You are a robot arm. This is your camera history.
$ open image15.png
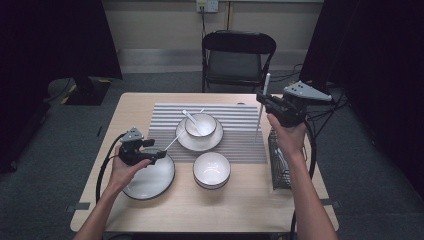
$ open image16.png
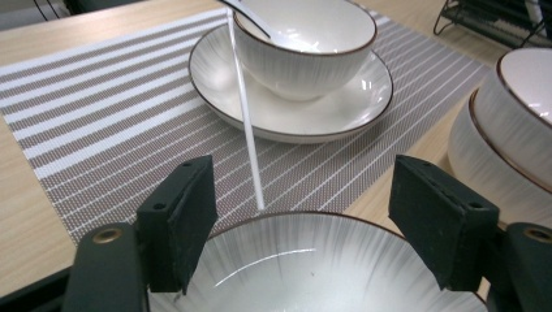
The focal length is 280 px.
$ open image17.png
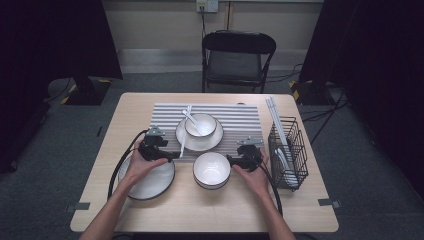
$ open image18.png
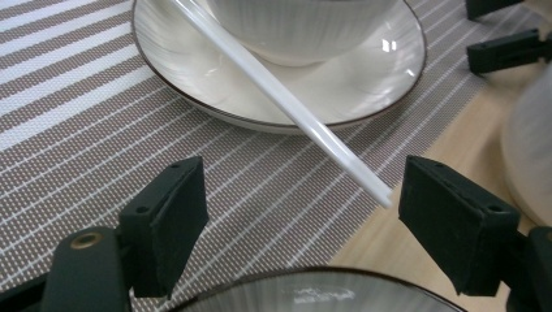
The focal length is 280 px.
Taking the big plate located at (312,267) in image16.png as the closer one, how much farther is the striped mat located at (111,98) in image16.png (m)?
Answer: 0.094
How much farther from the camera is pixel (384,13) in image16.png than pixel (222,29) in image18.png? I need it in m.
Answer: 0.275
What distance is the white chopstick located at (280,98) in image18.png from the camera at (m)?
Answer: 0.130
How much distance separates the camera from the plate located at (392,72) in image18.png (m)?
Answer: 0.180
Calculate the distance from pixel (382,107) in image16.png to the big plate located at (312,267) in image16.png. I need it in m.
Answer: 0.144
